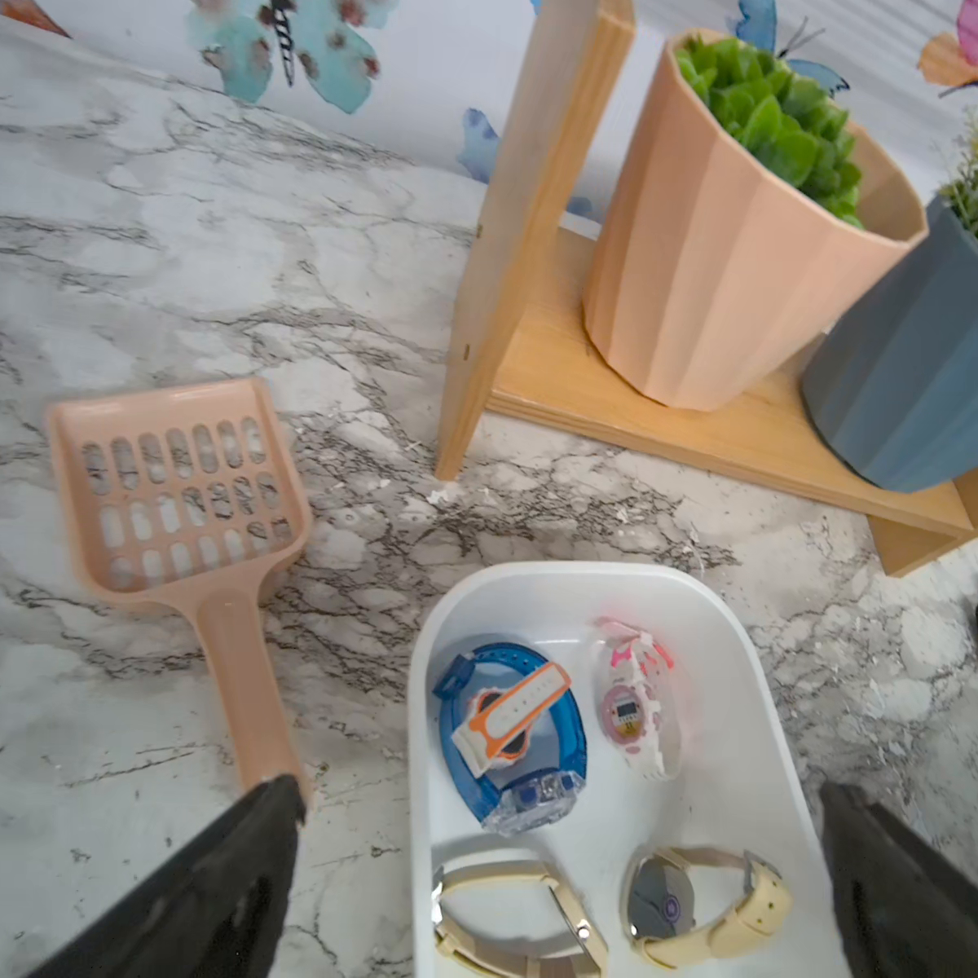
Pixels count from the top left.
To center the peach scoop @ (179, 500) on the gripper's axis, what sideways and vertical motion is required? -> Move the gripper 17.7 centimetres left and 2.9 centimetres down.
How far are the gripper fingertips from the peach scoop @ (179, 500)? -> My estimate: 24.6 centimetres.
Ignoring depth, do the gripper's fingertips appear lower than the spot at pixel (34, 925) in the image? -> No.
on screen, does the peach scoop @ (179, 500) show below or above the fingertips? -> The peach scoop @ (179, 500) appears above the fingertips in the image.
